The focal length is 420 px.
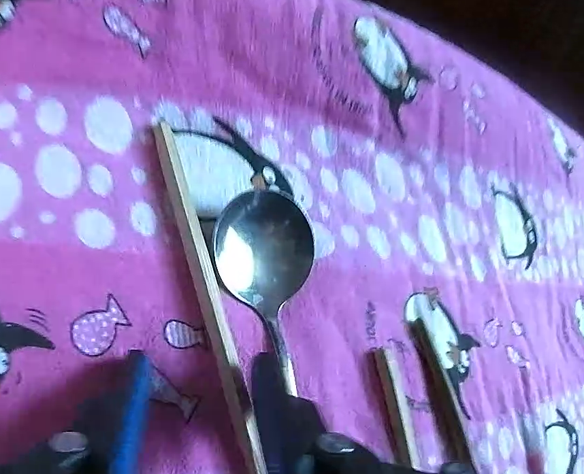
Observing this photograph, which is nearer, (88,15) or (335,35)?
(88,15)

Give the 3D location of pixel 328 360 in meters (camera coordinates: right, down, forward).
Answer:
(0.014, 0.044, 0.146)

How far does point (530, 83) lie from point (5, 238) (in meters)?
1.131

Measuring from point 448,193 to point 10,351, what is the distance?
0.213 m

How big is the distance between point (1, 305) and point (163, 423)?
0.199 feet

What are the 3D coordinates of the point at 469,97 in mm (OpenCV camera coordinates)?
(109, -82, 226)

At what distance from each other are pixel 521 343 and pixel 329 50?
0.185 metres

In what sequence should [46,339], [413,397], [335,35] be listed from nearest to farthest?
[46,339] → [413,397] → [335,35]

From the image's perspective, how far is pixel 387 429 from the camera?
145 millimetres

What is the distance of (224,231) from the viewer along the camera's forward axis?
143 millimetres

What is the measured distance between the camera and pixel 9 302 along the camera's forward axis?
0.103m

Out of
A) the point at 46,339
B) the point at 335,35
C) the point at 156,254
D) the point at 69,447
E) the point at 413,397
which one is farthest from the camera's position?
the point at 335,35

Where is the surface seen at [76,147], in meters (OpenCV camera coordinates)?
(-0.077, -0.034, 0.136)

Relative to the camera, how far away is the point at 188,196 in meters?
0.145

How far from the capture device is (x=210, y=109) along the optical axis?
6.51 inches

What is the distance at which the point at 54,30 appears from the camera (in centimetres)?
13.0

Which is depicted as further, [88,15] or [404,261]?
[404,261]

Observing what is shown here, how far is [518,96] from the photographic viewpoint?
25.6 cm

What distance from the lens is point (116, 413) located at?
0.080m

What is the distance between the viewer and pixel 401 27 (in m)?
0.203

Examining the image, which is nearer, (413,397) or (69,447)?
(69,447)

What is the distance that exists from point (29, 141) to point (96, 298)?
6.6cm

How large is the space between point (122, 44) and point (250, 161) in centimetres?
7.0
